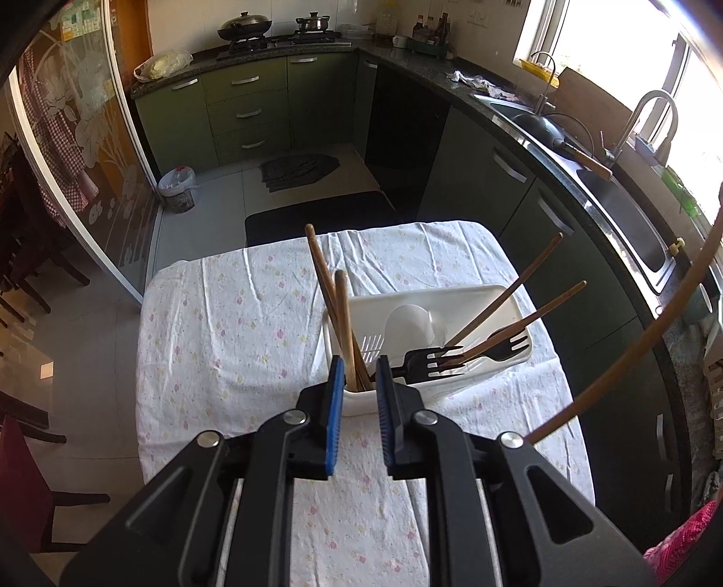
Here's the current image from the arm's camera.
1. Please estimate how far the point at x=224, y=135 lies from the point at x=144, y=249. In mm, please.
807 mm
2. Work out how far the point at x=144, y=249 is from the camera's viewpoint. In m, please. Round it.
1.11 m
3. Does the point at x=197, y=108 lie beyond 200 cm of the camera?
No
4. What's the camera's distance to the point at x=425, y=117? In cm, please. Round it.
87 cm
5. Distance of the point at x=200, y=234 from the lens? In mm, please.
1315 mm
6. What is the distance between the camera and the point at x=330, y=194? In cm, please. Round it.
153 cm
